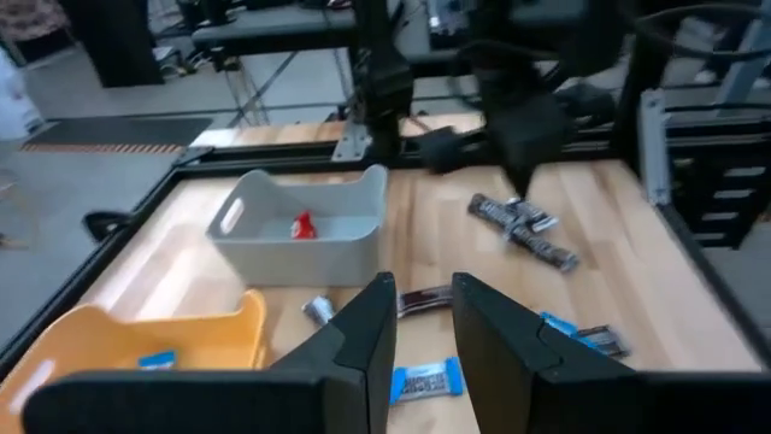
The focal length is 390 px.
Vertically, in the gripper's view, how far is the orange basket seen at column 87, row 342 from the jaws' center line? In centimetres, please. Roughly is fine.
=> Approximately 18cm down.
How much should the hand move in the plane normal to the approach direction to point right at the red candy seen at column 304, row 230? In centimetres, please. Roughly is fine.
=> Go 12cm to the left and 13cm down.
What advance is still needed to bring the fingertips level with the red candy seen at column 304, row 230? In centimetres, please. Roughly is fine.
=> 37cm.
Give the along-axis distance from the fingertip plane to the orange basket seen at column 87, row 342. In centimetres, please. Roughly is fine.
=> Roughly 21cm ahead of the tips.
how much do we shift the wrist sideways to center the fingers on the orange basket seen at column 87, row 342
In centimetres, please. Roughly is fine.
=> Just about 30cm to the left.
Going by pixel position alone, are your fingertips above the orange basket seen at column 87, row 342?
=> Yes.
